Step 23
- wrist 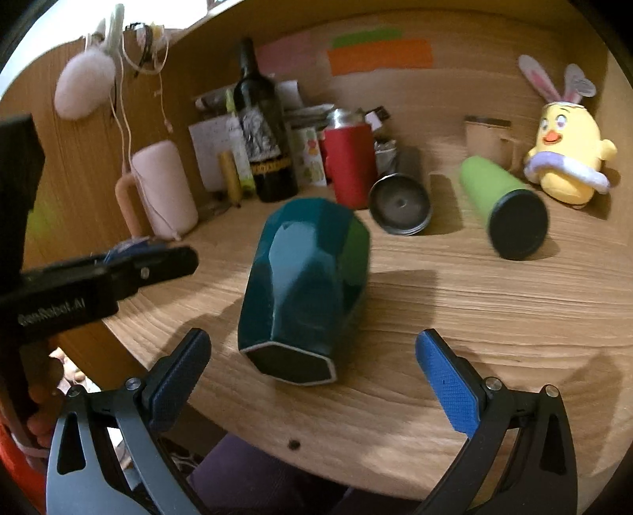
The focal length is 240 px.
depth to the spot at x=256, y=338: 3.8 inches
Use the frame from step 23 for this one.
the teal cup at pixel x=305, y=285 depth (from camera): 4.1 inches
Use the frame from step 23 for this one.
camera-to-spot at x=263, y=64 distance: 16.4 inches
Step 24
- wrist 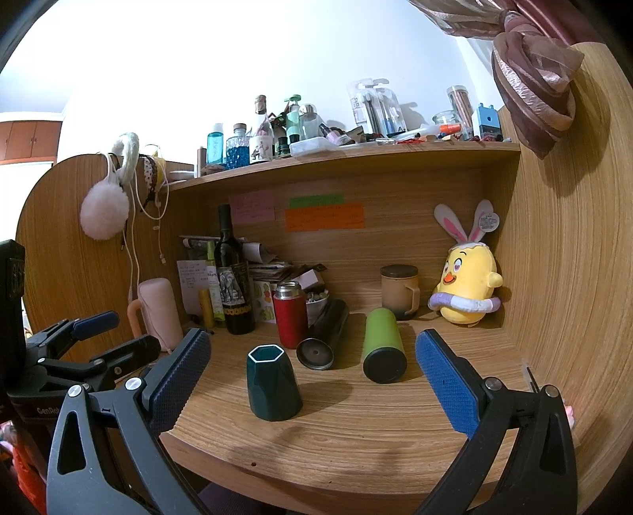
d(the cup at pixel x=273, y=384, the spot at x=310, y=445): 3.5 inches
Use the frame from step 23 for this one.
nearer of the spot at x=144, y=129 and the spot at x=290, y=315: the spot at x=290, y=315
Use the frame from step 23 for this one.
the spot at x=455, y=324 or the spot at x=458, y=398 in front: the spot at x=458, y=398
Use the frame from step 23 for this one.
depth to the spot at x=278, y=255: 4.5 inches
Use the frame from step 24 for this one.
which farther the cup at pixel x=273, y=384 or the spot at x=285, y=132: the spot at x=285, y=132
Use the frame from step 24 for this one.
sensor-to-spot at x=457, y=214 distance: 20.5 inches
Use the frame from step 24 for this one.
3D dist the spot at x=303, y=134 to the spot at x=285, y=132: 2.5 inches
